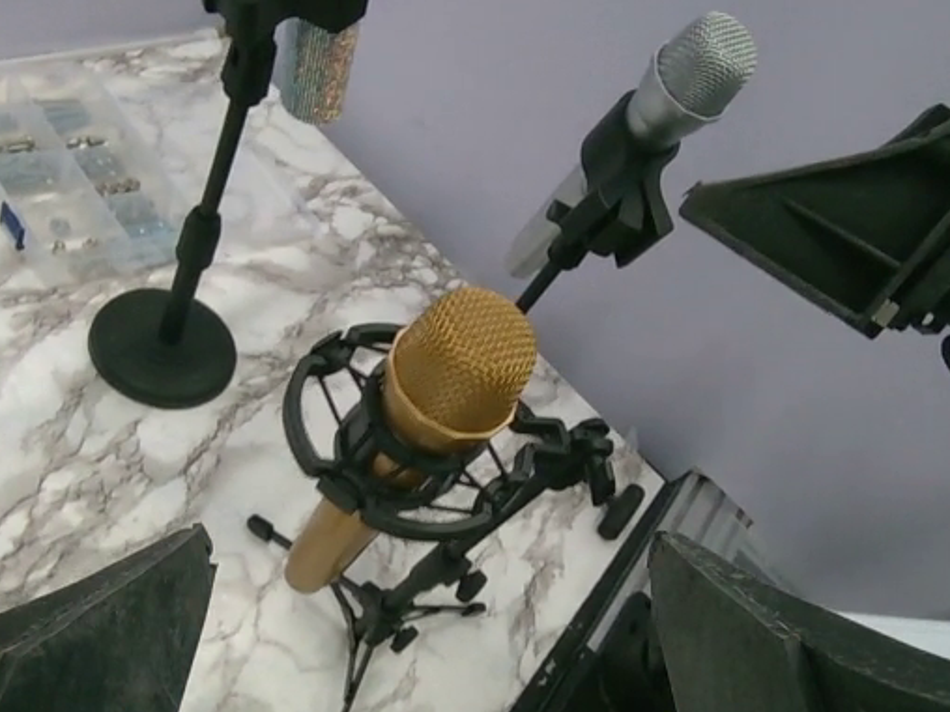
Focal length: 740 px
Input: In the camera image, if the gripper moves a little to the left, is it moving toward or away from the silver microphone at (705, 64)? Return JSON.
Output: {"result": "away from"}
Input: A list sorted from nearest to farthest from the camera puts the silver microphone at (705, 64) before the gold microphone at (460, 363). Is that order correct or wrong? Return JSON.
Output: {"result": "wrong"}
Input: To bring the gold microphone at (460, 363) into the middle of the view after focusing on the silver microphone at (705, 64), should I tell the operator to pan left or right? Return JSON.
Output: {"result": "left"}
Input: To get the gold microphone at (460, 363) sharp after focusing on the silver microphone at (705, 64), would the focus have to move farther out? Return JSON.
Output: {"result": "no"}
